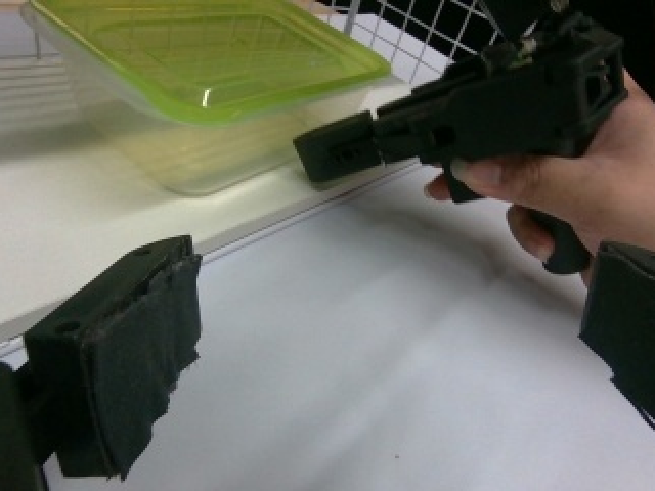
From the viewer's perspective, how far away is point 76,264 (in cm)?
16.1

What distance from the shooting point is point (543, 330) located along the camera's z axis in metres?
0.23

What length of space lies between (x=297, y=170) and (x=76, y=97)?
4.36 inches

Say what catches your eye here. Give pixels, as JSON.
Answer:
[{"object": "green lid", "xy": [203, 52]}]

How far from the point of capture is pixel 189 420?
147mm

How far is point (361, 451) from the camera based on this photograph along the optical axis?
154 mm

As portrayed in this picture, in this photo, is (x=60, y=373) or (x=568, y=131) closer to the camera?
(x=60, y=373)

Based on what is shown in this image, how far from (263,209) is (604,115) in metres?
0.15

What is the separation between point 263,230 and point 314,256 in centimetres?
2.8

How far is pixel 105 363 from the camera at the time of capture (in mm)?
64

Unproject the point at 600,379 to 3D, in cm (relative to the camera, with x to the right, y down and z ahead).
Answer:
(13.5, 6.6, 21.2)

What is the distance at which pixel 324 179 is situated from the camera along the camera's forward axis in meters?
0.22

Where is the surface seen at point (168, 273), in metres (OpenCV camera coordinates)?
(-0.029, 0.005, 0.083)

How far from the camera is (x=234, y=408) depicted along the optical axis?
154mm

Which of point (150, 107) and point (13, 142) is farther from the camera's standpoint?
point (13, 142)

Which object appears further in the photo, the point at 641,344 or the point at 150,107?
the point at 150,107

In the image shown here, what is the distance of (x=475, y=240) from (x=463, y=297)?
5.5 centimetres

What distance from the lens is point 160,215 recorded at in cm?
19.0
